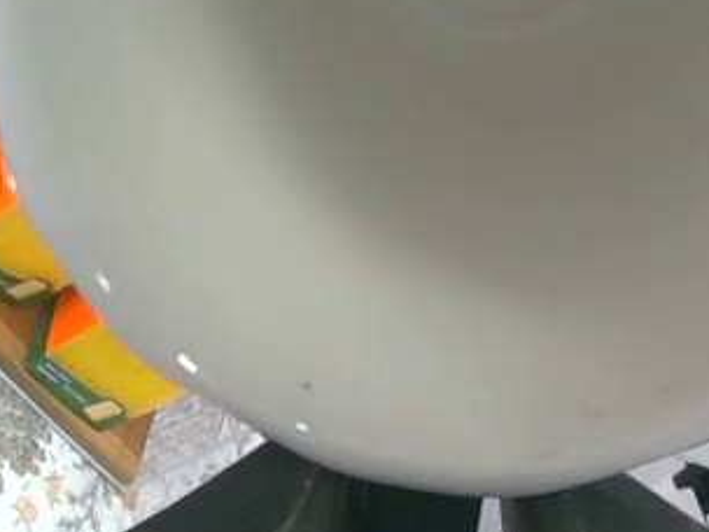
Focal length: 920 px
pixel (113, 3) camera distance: 10 centimeters.
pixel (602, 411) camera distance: 10 centimeters.
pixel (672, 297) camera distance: 10 centimeters.
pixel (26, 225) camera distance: 54 centimeters.
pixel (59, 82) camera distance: 10 centimeters.
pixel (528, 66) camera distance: 11 centimeters.
